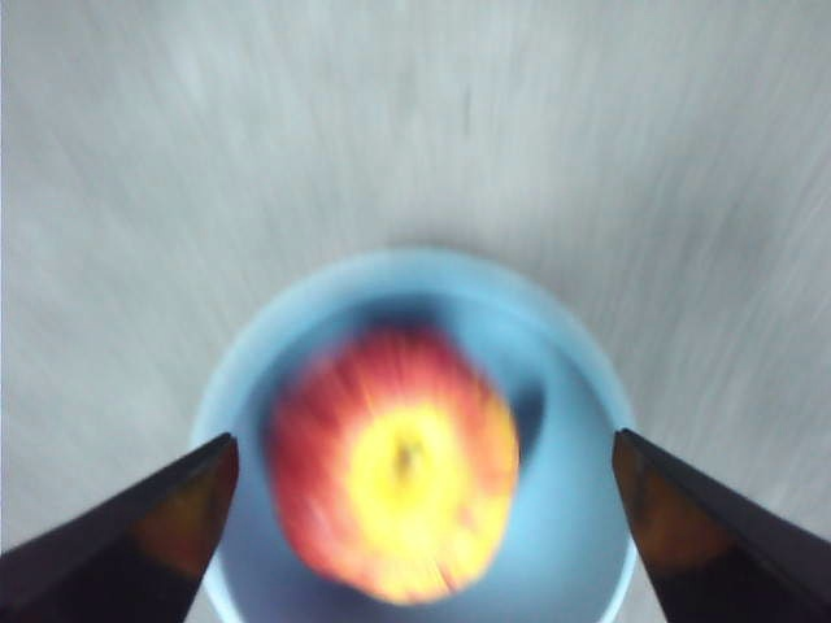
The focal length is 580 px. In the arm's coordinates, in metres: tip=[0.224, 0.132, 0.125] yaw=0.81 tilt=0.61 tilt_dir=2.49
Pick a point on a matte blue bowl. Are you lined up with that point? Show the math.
Matte blue bowl: at (571, 547)
Where the gripper would land if lowered straight down: (438, 450)
Gap right in the image: about 0.040 m
Gap up in the image: about -0.029 m
Image right, in the arm's axes = (cos(yaw), sin(yaw)) = (cos(0.81), sin(0.81)) = (0.689, 0.724)
Image up, in the arm's axes = (-sin(yaw), cos(yaw)) = (-0.724, 0.689)
Move = gap right * image right + gap up * image up = 0.040 * (0.689, 0.724) + (-0.029) * (-0.724, 0.689) = (0.049, 0.009) m
New position = tip + move = (0.224, 0.132) + (0.049, 0.009) = (0.273, 0.141) m
Distance to move = sqrt(0.049^2 + 0.009^2) = 0.050 m
Lined up (within 0.02 m)? 0.050 >= 0.02, so no
